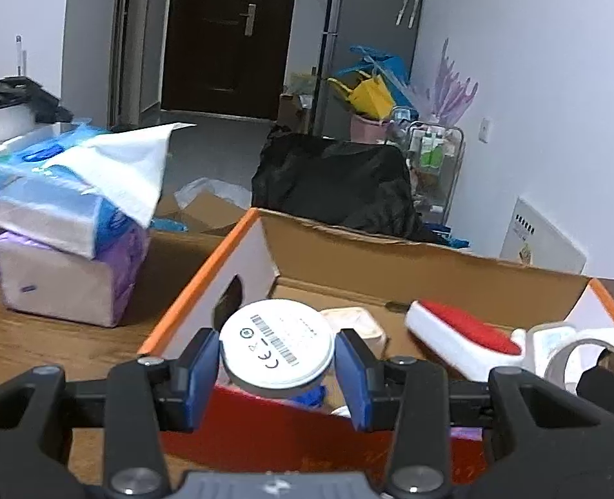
| 3D distance between point column 605, row 60 and point column 357, row 393 | 125.8 centimeters |
| distance camera to point column 357, row 393 | 11.2 centimeters |
| Euclidean point column 301, row 366–point column 471, row 236 | 173.9 centimeters |
| further back: point column 301, row 366 or point column 168, row 421 | point column 301, row 366 |
| point column 194, row 399 or point column 471, row 236 farther away | point column 471, row 236 |
